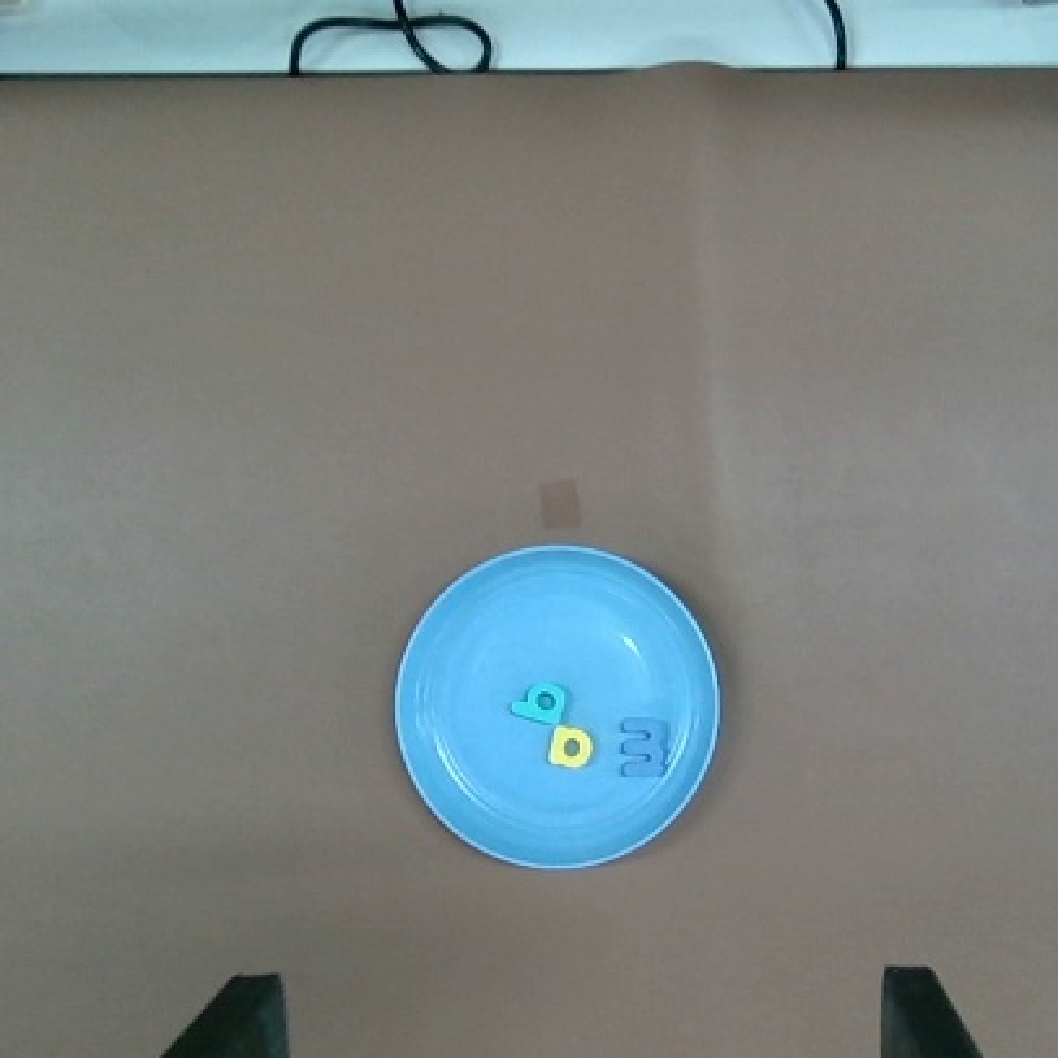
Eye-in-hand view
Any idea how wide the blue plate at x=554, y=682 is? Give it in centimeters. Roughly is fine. 20 cm.
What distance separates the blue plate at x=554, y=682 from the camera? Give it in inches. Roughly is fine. 25 in.
